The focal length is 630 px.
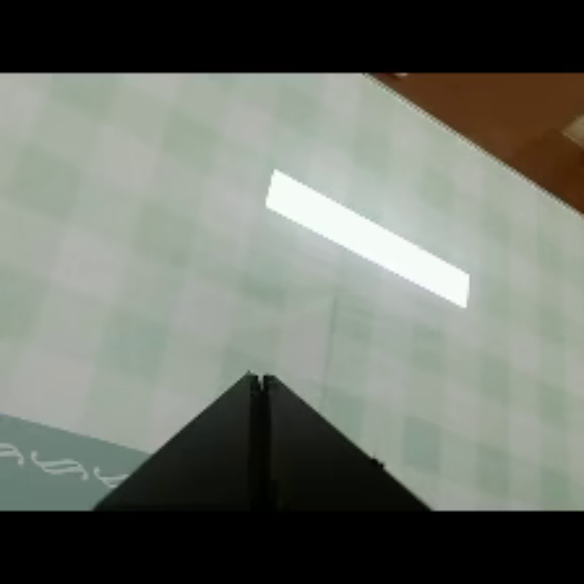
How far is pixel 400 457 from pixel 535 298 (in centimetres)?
24.6

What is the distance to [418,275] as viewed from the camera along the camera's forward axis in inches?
20.55

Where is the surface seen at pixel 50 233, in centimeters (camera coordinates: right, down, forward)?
(-12.9, -4.0, 36.6)

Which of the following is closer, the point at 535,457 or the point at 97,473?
the point at 97,473

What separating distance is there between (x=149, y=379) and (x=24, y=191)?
0.132 metres

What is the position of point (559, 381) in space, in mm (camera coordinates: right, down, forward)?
(266, 74, 579)

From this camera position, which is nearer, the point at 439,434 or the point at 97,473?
the point at 97,473

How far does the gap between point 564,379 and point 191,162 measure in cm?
40.0

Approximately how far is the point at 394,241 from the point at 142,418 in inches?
10.44

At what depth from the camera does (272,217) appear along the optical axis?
45.8 cm

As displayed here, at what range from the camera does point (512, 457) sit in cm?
51.6

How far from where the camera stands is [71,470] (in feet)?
1.090

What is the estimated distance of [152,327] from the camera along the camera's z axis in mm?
382

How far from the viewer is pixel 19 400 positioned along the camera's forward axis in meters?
0.329

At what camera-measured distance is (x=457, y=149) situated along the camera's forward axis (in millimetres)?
609

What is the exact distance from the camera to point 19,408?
12.91 inches

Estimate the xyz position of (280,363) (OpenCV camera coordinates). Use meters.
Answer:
(0.005, 0.042, 0.423)

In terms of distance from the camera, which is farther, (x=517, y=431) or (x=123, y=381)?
(x=517, y=431)

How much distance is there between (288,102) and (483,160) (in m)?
0.235

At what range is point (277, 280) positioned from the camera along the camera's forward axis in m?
0.442

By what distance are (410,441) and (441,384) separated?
0.061 meters
